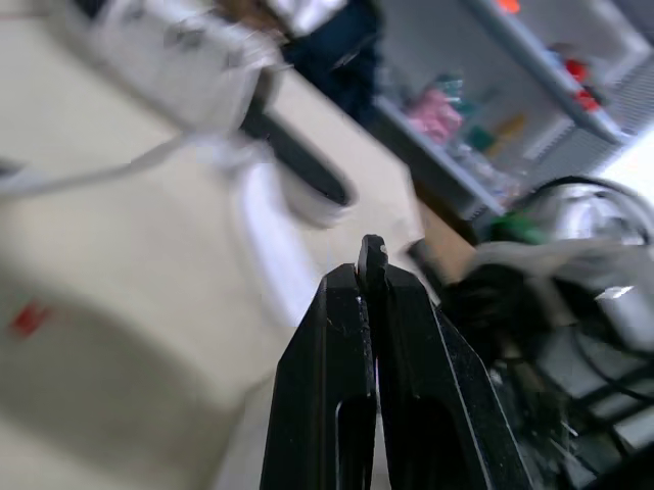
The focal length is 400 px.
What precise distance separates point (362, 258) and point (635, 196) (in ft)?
0.955

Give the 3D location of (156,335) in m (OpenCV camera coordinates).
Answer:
(-0.072, 0.038, 0.168)

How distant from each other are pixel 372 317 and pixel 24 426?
0.368ft

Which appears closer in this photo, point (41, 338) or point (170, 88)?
point (41, 338)

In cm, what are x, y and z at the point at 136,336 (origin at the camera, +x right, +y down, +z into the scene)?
(-7.7, 3.7, 16.2)

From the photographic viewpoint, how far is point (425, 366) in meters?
0.062

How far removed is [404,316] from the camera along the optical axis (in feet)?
0.234

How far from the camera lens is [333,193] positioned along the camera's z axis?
1.106ft

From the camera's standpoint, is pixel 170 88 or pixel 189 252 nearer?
pixel 189 252

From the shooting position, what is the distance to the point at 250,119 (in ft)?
1.062

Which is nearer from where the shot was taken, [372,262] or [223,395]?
[372,262]

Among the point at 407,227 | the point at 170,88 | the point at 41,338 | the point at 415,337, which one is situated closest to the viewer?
the point at 415,337

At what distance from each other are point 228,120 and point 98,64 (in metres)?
0.093

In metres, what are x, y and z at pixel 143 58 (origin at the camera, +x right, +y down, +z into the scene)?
(-0.124, -0.126, 0.268)

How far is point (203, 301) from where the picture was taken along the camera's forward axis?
0.648ft

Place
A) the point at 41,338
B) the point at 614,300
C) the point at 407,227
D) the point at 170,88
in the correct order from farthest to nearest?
1. the point at 407,227
2. the point at 170,88
3. the point at 614,300
4. the point at 41,338

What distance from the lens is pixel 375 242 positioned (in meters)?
0.093

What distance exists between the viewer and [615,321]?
176mm

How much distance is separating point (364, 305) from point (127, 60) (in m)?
0.275

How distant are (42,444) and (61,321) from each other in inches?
1.75

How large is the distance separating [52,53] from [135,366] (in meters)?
0.230

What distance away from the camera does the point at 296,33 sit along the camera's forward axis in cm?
90.3

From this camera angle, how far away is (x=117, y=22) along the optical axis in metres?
0.261
